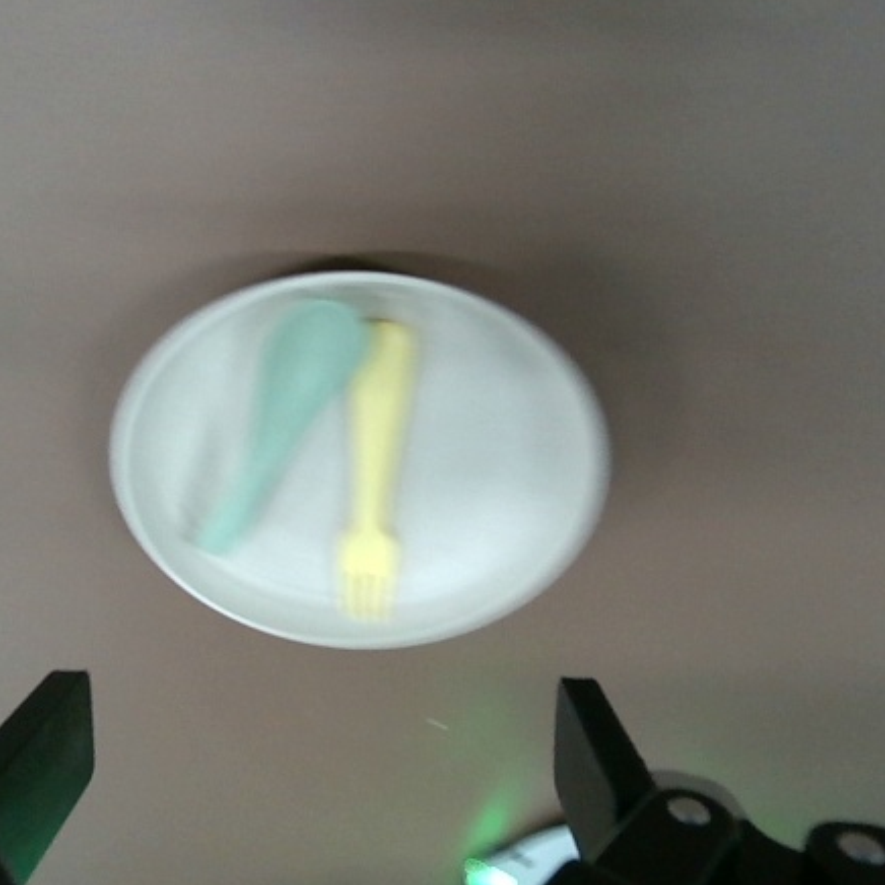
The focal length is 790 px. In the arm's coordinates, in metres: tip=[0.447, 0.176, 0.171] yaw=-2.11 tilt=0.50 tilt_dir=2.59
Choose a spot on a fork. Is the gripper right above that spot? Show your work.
Fork: at (380, 386)
Where the gripper would land: (349, 344)
Offset right in the image ≈ 0.012 m
Offset up in the image ≈ -0.022 m
Image right, in the arm's axes = (cos(yaw), sin(yaw)) = (cos(-2.11), sin(-2.11)) = (-0.513, -0.858)
Image up, in the arm's axes = (-sin(yaw), cos(yaw)) = (0.858, -0.513)
Move = offset right × image right + offset up × image up = 0.012 × (-0.513, -0.858) + (-0.022) × (0.858, -0.513) = (-0.025, 0.001) m
Goal = tip + move = (0.447, 0.176) + (-0.025, 0.001) = (0.422, 0.177) m
Distance to move = √((-0.025)² + 0.001²) = 0.025 m
Lined up (within 0.02 m)? 0.025 ≥ 0.02, so no
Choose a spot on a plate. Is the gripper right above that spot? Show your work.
Plate: at (502, 486)
Where the gripper would land: (349, 344)
Offset right in the image ≈ 0.066 m
Offset up in the image ≈ -0.078 m
Image right, in the arm's axes = (cos(yaw), sin(yaw)) = (cos(-2.11), sin(-2.11)) = (-0.513, -0.858)
Image up, in the arm's axes = (-sin(yaw), cos(yaw)) = (0.858, -0.513)
Move = offset right × image right + offset up × image up = 0.066 × (-0.513, -0.858) + (-0.078) × (0.858, -0.513) = (-0.101, -0.017) m
Goal = tip + move = (0.447, 0.176) + (-0.101, -0.017) = (0.346, 0.159) m
Distance to move = √((-0.101)² + (-0.017)²) = 0.102 m
Lined up (within 0.02 m)? 0.102 ≥ 0.02, so no
